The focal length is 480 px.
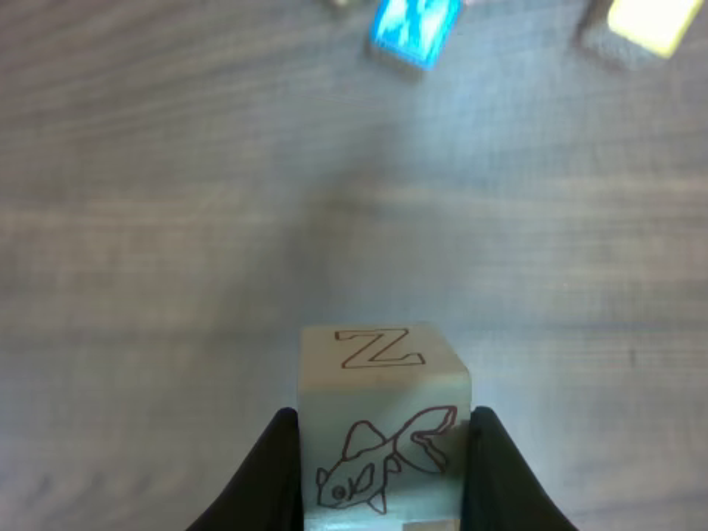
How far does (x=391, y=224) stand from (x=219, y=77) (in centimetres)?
11.1

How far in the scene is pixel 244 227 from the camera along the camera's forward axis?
0.251m

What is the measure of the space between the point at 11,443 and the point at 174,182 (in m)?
0.192

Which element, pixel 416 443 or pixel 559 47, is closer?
pixel 416 443

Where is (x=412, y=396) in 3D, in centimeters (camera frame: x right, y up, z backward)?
(1.0, -2.2, -8.0)

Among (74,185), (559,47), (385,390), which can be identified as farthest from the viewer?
(74,185)

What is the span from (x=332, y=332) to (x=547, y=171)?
0.174 m

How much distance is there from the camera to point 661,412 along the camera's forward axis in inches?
10.05

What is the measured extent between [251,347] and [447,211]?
0.129 meters

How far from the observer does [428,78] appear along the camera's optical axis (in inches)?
8.96

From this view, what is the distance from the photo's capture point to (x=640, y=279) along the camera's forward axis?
0.240 metres

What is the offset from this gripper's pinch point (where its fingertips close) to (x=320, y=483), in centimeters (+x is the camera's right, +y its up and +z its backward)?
(-0.9, -0.4, 1.2)

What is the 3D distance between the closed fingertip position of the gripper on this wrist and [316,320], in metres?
0.166

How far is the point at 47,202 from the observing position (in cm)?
25.7

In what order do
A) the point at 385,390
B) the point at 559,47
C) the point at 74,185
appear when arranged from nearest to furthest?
the point at 385,390 < the point at 559,47 < the point at 74,185

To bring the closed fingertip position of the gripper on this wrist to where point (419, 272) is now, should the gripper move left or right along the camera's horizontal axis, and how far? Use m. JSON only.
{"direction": "right", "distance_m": 0.031}

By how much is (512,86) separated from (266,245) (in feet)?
0.476

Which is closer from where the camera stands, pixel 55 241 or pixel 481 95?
pixel 481 95

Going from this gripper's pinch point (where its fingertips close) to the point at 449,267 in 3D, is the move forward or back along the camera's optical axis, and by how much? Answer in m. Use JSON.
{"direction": "forward", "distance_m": 0.152}

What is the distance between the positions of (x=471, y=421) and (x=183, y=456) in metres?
0.248

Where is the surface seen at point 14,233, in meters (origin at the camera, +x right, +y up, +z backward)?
(-0.181, 0.017, -0.262)

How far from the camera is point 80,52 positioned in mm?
239

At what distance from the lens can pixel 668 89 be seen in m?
0.219

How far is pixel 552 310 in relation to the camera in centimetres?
24.7

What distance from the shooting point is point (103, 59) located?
0.782 feet

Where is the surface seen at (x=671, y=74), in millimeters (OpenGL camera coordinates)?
(150, 90, -217)
